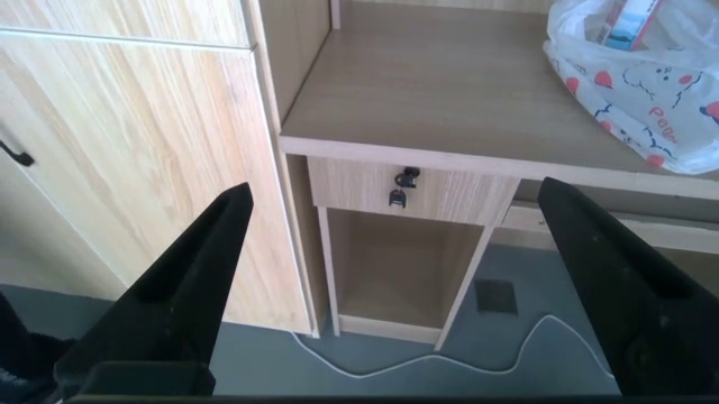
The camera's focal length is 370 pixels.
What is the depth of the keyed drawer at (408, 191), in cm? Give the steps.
True size ≈ 27.6 cm
Edges: (311, 181), (510, 202)
Size in pixels = √((510 - 311)² + (202 - 181)²) = 200 px
Depth = focal length × true size / size in pixels = 370 × 27.6 / 200 = 51.1 cm
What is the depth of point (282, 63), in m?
0.441
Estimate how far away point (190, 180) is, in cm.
53.0
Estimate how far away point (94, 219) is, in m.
0.643
